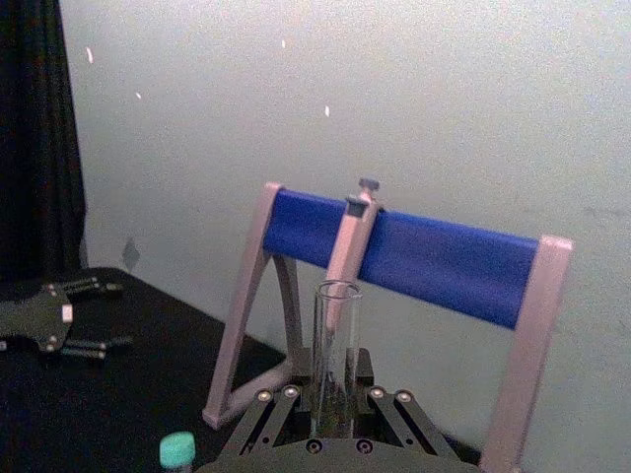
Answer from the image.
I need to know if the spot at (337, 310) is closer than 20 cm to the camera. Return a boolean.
true
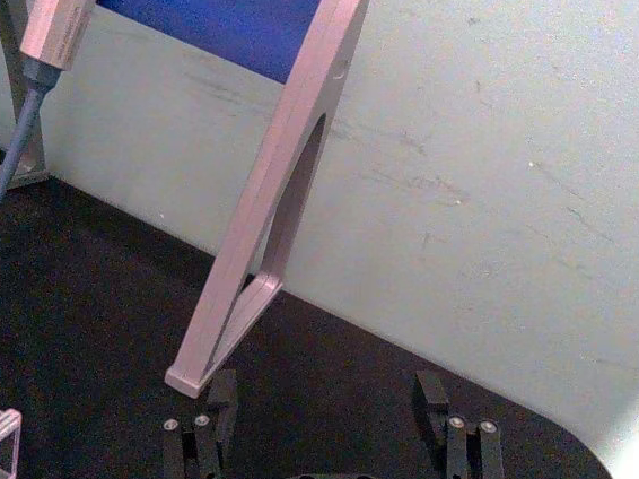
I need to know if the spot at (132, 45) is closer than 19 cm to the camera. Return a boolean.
false
